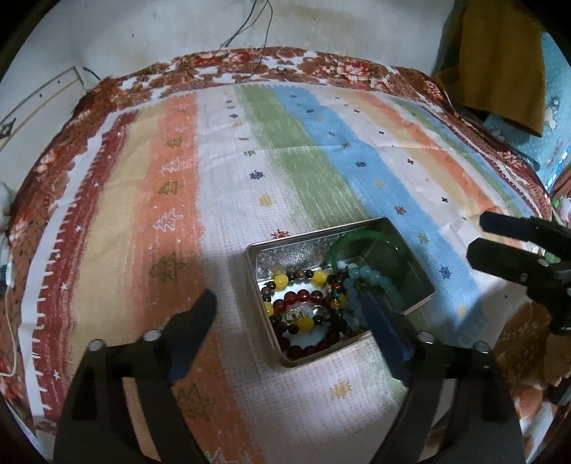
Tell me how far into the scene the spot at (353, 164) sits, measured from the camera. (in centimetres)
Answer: Depth: 37 cm.
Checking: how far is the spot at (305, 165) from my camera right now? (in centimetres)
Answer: Roughly 35 cm.
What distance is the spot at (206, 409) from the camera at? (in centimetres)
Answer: Its depth is about 14 cm.
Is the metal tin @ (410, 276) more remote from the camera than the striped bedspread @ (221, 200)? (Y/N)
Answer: N
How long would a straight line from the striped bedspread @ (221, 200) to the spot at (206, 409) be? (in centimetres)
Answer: It's about 25 cm.
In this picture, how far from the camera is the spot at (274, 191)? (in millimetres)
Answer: I'd say 304 mm.
